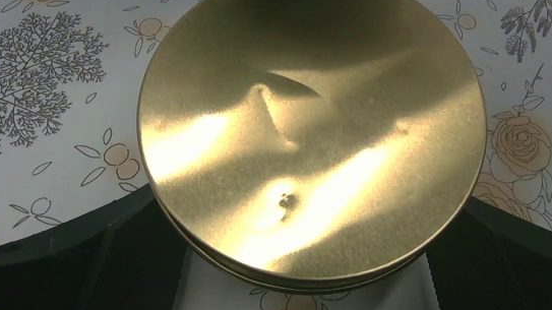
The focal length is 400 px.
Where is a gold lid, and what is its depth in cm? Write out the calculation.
Location: (313, 120)
Endpoints: (141, 148), (484, 111)
Size in the image = √((484 - 141)² + (148 - 111)²) = 345 px
Actual size ≈ 7.9 cm
Distance from the camera = focal length · actual size / size in the image = 400 · 7.9 / 345 = 9.2 cm
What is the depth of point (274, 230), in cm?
8.1
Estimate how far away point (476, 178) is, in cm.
8.8
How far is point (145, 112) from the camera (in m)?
0.091
